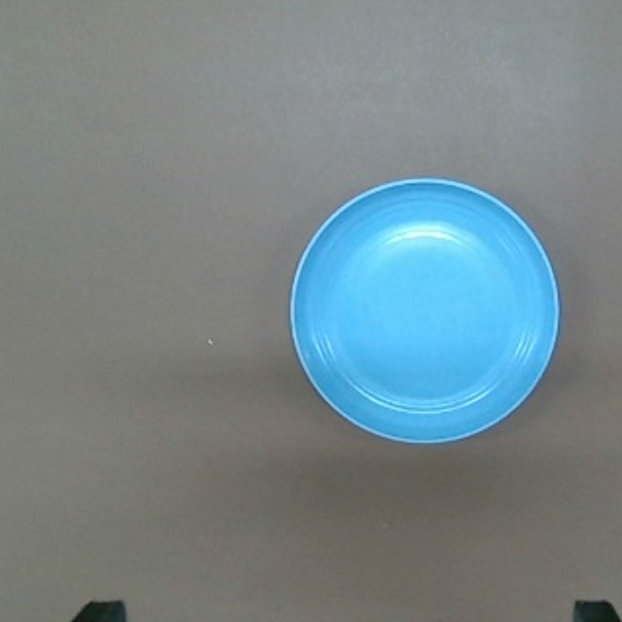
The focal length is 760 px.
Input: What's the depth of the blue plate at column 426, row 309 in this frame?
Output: 57.4 cm.
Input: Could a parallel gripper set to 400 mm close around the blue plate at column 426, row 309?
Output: Yes.
